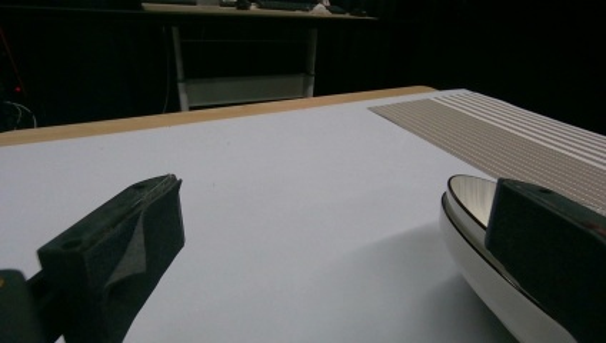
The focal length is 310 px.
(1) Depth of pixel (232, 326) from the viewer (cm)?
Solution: Estimated at 17.8 centimeters.
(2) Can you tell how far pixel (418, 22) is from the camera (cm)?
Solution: Maybe 139.4 centimeters.
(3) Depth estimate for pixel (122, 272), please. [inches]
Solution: The camera is 2.5 inches from pixel (122, 272).
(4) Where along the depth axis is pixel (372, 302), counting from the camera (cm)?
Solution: About 20.0 centimeters from the camera.
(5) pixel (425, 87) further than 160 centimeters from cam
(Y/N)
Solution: N.
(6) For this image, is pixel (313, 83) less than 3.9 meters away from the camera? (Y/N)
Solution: Y.
